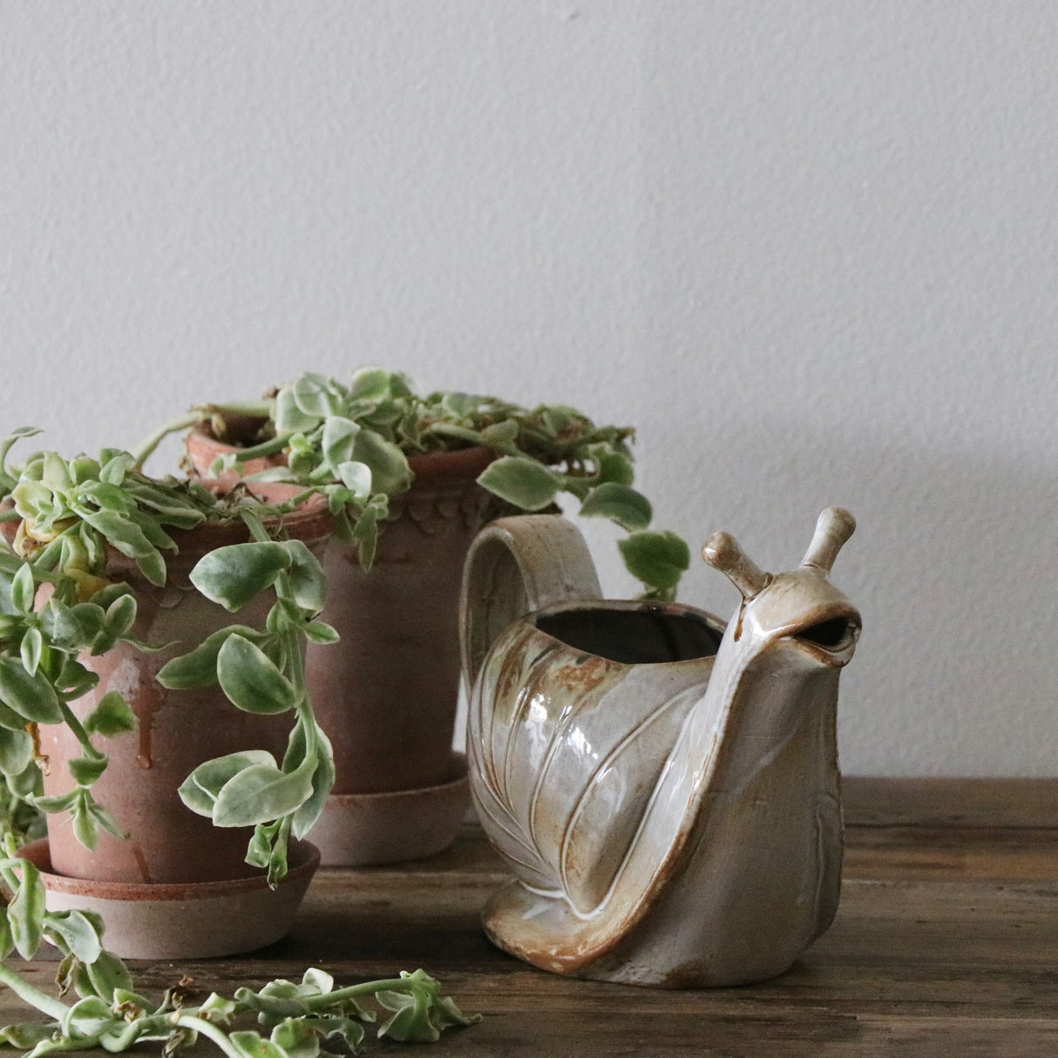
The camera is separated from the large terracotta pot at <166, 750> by 75.4 centimetres.
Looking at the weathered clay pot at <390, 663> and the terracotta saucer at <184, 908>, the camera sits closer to the terracotta saucer.
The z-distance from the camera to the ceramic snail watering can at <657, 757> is 72.1 centimetres.
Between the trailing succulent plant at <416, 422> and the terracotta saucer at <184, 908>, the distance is 22.8 centimetres.
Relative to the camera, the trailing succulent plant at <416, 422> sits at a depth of 87.4 centimetres.
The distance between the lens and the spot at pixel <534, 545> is 80.2 centimetres.
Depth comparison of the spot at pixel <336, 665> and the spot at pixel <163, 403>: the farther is the spot at pixel <163, 403>.
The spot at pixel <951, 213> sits 99.7 centimetres from the camera.
